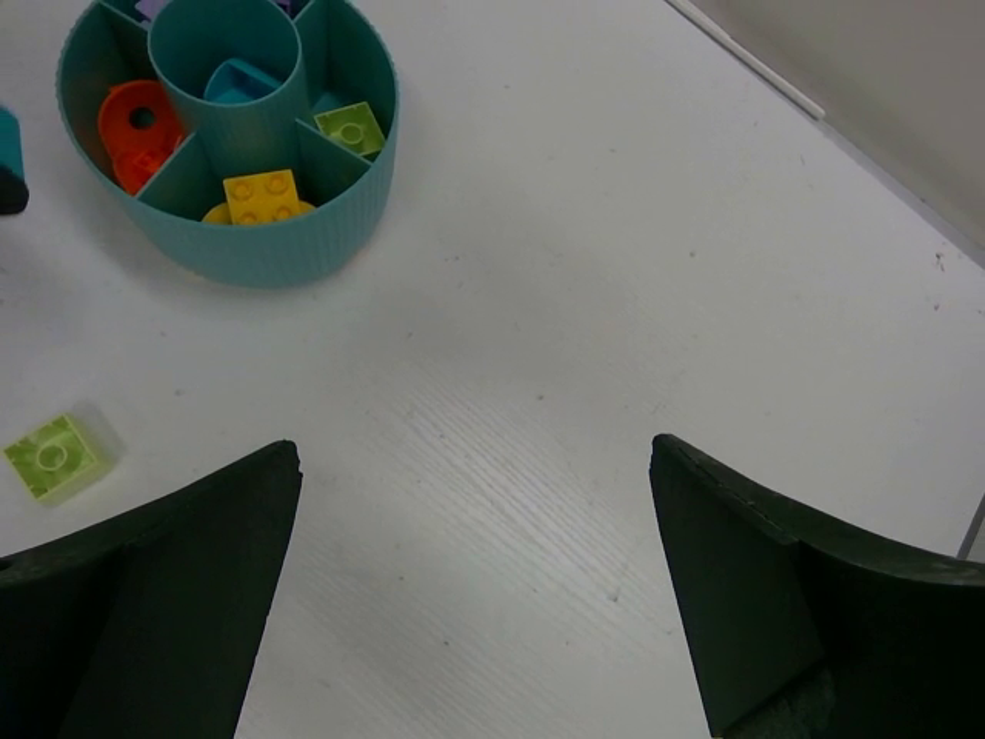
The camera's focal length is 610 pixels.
Swiping the yellow brick located at (262,199) toward the gripper: right or left, from the camera's view?
Right.
Does the yellow brick located at (262,199) sit sideways between the lime green lego located at (53,461) and the image's left edge?
No.
Is there more horizontal room between the lime green lego located at (53,461) and the left edge of the photo than between it and the right edge?
No.
